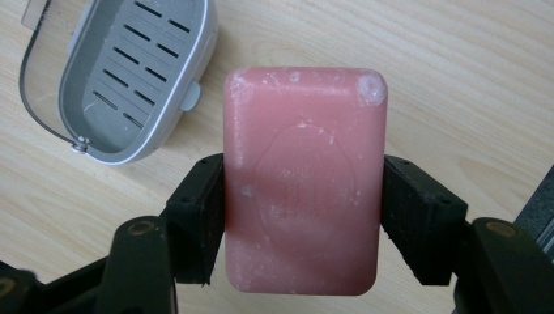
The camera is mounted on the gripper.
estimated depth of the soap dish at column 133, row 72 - 0.183 m
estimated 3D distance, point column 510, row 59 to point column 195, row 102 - 0.213 m
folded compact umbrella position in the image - not in this picture
